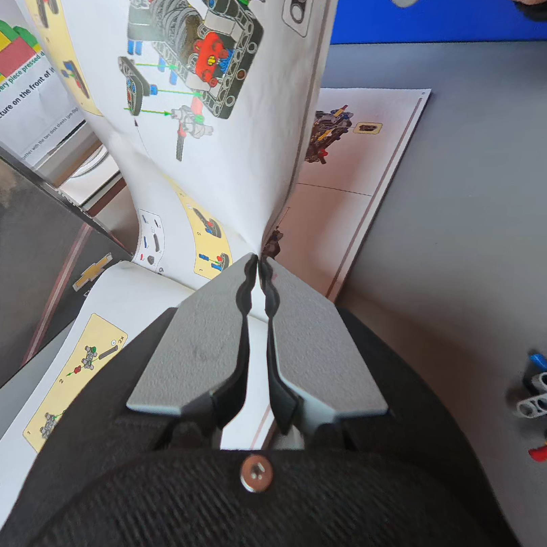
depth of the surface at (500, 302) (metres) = 0.17
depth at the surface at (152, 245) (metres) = 0.23
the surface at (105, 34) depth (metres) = 0.11
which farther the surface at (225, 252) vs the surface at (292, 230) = surface at (292, 230)
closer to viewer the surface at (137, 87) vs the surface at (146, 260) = surface at (137, 87)
